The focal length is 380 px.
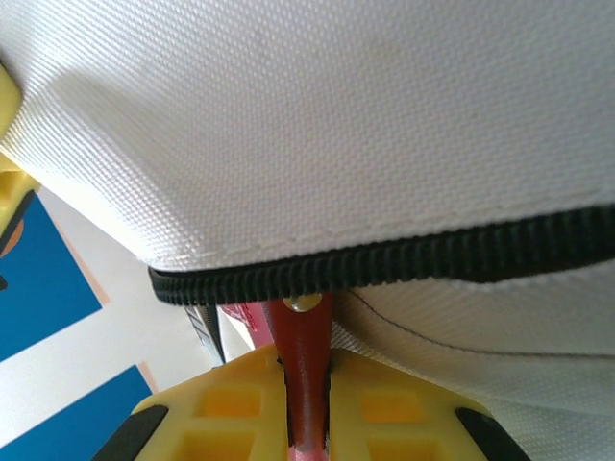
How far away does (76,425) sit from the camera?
643mm

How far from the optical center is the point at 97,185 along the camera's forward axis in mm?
64

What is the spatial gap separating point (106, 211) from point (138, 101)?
20mm

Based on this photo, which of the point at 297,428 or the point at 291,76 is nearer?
the point at 291,76

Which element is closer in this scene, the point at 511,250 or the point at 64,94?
the point at 511,250

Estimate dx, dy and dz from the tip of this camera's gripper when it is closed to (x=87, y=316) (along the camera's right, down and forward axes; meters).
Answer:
(-0.378, 0.115, 0.554)

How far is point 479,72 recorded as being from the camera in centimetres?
4.1

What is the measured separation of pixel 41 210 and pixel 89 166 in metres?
0.67

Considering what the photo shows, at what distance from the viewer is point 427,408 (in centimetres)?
6.4

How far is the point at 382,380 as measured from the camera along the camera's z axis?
7.3cm

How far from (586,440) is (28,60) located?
4.65 inches

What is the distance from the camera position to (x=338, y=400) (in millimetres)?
66

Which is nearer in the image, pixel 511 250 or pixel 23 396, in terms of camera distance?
pixel 511 250

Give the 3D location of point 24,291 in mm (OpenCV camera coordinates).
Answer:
(-448, 97, 596)

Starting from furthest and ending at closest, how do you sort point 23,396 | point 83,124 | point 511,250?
point 23,396 > point 83,124 > point 511,250

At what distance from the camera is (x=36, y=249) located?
0.60 meters

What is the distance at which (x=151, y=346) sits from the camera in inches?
27.97

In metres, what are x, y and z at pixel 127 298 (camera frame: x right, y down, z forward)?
(-0.324, 0.123, 0.684)

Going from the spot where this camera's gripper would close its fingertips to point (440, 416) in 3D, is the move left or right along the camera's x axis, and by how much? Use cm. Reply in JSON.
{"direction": "right", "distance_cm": 2.1}

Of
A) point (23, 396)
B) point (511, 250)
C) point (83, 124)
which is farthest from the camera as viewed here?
point (23, 396)

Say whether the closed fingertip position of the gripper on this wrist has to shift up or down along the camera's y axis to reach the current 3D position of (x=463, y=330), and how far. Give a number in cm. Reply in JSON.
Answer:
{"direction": "up", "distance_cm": 1.9}

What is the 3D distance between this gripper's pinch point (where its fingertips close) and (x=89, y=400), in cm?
72.5

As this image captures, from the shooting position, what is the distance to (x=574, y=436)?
0.06m

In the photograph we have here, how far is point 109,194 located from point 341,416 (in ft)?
0.17

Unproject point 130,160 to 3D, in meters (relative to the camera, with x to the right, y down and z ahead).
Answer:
(-0.028, -0.011, 0.060)

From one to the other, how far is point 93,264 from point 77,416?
26.3 cm
